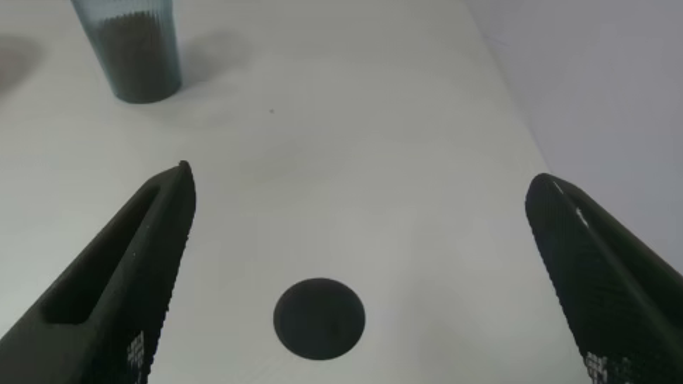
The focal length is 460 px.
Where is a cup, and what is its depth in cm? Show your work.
Position in the image: (127, 31)
Edges: (92, 46), (172, 11)
Size in pixels = √((172 − 92)² + (46 − 11)²) = 87 px
True size ≈ 7.6 cm
Depth = focal length × true size ÷ size in pixels = 460 × 7.6 ÷ 87 = 40.2 cm
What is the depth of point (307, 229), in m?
0.341
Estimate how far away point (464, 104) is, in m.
0.458
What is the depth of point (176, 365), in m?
0.267
